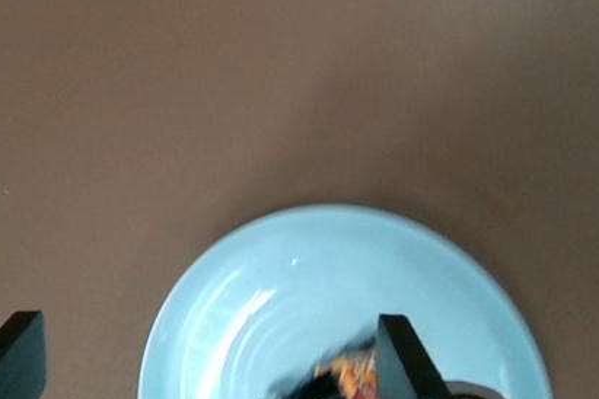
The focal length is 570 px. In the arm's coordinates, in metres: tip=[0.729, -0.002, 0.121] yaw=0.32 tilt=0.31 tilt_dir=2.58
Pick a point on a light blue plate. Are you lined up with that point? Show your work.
Light blue plate: at (302, 278)
Where the gripper would land: (274, 292)
Offset right in the image ≈ 0.014 m
Offset up in the image ≈ 0.007 m
Image right, in the arm's axes = (cos(yaw), sin(yaw)) = (cos(0.32), sin(0.32)) = (0.949, 0.315)
Image up, in the arm's axes = (-sin(yaw), cos(yaw)) = (-0.315, 0.949)
Move = offset right × image right + offset up × image up = 0.014 × (0.949, 0.315) + 0.007 × (-0.315, 0.949) = (0.011, 0.011) m
Goal = tip + move = (0.729, -0.002) + (0.011, 0.011) = (0.740, 0.009) m
Length of the move = √(0.011² + 0.011²) = 0.016 m
Lined up (within 0.02 m)? 0.016 < 0.02, so yes
